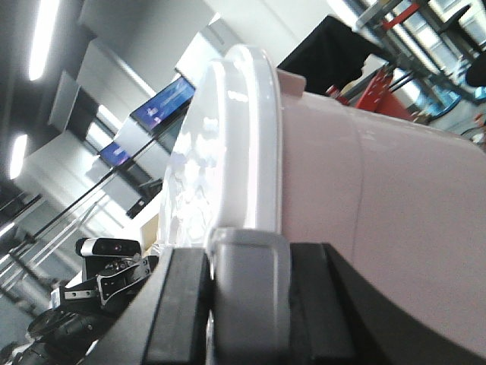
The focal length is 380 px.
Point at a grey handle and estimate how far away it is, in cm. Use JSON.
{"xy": [250, 266], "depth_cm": 9.5}
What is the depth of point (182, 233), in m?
0.187
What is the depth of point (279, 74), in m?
0.172
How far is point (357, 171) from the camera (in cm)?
14.6
